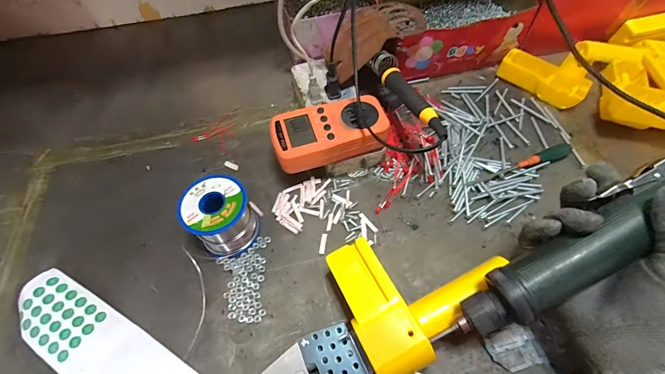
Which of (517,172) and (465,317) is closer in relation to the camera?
(465,317)

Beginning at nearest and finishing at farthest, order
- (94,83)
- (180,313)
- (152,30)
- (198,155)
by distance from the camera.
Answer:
(180,313), (198,155), (94,83), (152,30)

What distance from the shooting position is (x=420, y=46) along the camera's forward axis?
446 millimetres

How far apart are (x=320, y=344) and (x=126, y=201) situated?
29.0cm

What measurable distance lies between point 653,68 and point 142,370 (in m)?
0.70

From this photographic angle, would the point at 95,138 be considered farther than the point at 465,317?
Yes

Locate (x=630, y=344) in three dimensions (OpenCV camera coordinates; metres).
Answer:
(0.200, 0.106, 0.221)

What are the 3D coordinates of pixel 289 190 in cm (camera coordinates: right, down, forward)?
(-5.1, 0.4, 39.4)

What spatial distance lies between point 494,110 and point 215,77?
418 millimetres

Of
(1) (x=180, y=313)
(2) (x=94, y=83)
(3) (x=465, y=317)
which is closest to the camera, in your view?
(3) (x=465, y=317)

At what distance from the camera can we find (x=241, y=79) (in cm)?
52.0

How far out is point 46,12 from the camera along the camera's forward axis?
1.791 ft

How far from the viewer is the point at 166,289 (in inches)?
13.33

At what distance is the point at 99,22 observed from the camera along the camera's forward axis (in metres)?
0.58

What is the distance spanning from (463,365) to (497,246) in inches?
4.95

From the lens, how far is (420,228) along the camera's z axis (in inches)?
14.47

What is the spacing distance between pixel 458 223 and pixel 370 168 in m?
0.12

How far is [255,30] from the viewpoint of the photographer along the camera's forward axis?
57.2 centimetres

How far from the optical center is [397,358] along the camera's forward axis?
0.26 meters

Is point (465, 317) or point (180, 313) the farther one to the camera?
point (180, 313)

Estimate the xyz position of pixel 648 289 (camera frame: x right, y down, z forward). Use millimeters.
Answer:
(208, 67, 218)

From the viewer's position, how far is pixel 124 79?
49.5 centimetres

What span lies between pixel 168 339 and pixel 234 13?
0.55 meters
